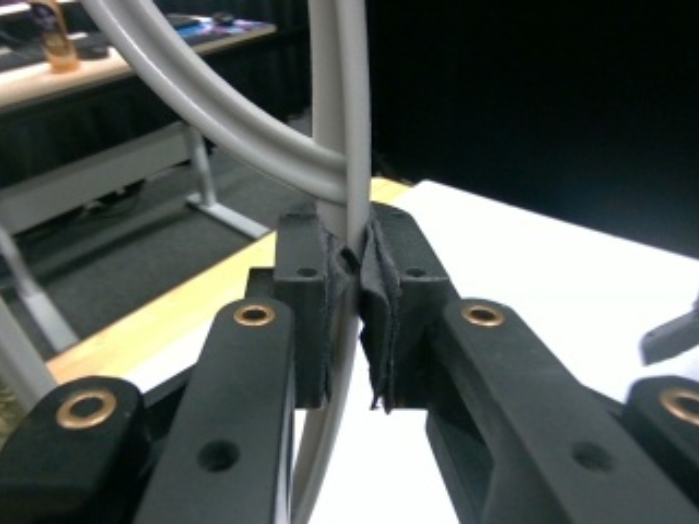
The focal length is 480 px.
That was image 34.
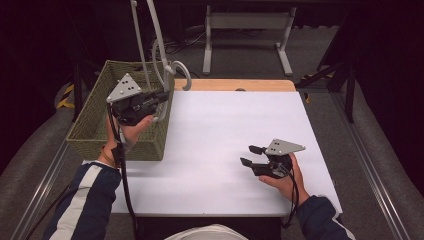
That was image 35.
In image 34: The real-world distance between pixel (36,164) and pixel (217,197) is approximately 0.8 m.
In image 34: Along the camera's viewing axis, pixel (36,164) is 1.5 m out.
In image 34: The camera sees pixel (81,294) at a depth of 1.6 m.
